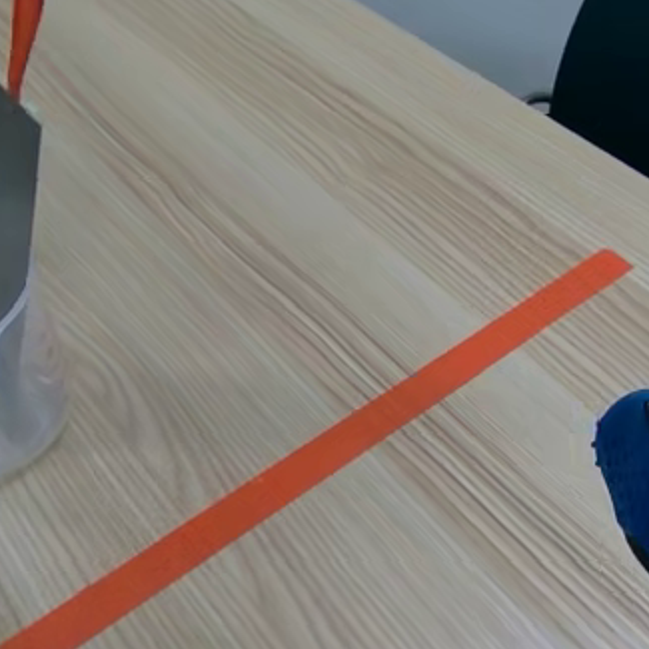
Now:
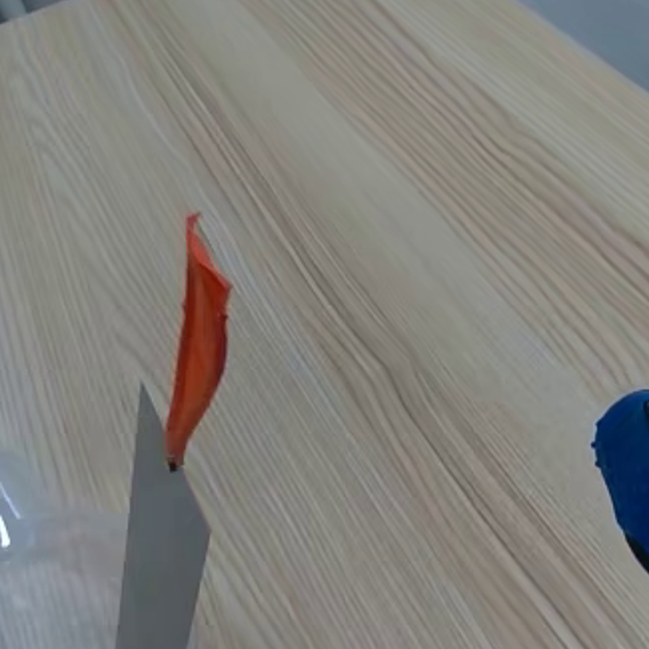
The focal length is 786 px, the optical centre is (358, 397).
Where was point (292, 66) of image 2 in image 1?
out of view
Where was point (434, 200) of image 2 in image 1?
[198, 76]
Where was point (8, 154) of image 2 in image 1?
out of view
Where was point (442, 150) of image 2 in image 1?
[203, 43]
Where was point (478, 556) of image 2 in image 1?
[241, 282]
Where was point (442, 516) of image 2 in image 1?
[214, 263]
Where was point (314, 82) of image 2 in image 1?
[95, 0]
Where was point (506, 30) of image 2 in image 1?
out of view
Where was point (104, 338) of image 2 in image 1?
out of view
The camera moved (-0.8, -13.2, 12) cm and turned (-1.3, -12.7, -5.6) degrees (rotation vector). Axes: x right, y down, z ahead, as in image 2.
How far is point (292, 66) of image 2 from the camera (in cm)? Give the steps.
Same point in image 1: out of view, so can't triangulate
Estimated depth ≈ 51.8 cm
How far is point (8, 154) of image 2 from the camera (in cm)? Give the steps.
Same point in image 1: out of view, so can't triangulate
Estimated depth ≈ 50.0 cm
